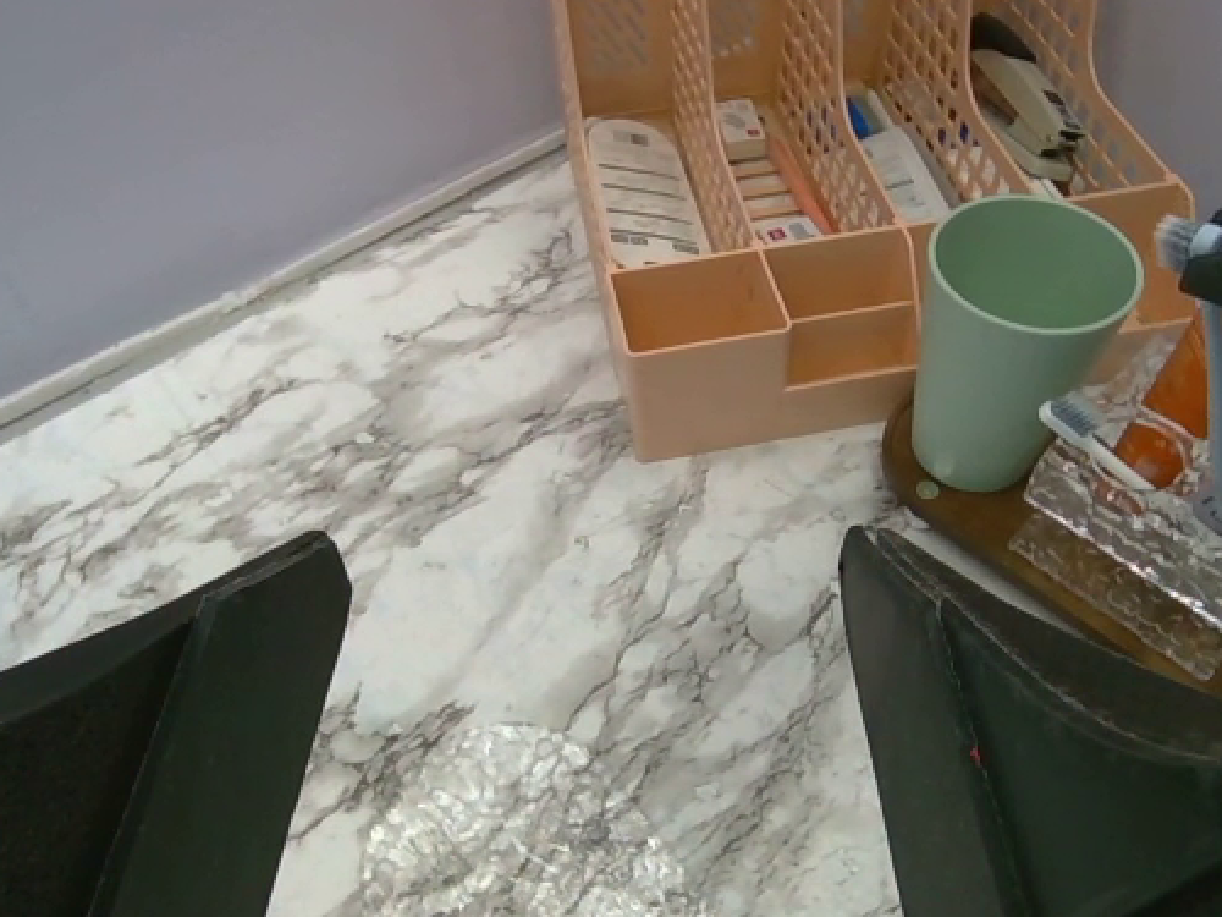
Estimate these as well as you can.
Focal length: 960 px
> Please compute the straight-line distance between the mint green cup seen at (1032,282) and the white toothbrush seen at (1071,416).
approximately 8.6cm
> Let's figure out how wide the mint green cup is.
approximately 7.7cm
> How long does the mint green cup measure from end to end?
approximately 13.3cm
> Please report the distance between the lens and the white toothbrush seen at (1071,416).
approximately 38.8cm
